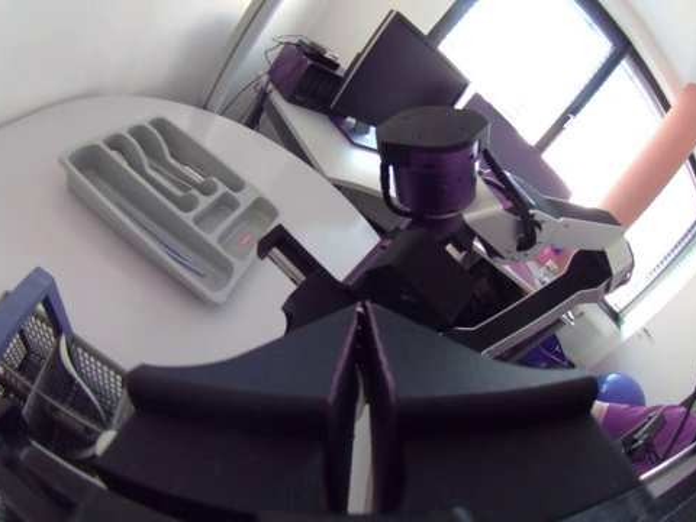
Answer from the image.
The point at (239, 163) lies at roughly 731 mm from the camera.
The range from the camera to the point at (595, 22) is 1463 mm.
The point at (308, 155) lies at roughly 1031 mm from the camera.
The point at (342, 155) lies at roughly 1159 mm from the camera.
